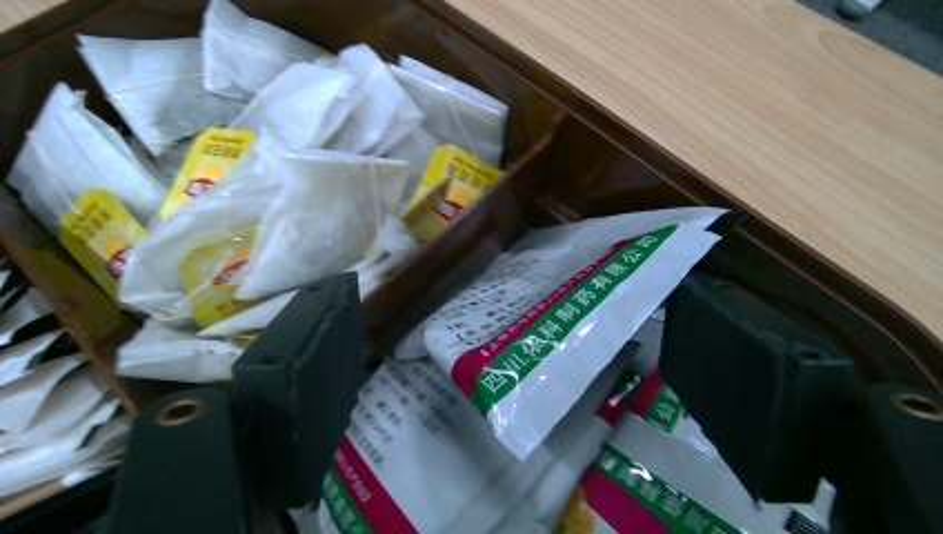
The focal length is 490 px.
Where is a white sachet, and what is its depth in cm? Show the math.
Position in the image: (147, 72)
Edge pixels: (114, 104), (200, 48)
Span in the image = √((200 − 114)² + (104 − 48)²) = 103 px
Physical span ≈ 3.4 cm
Depth = focal length × physical span / span in the image = 490 × 3.4 / 103 = 16.2 cm
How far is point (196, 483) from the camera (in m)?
0.05
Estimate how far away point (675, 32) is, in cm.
22.9
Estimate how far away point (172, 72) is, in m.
0.15
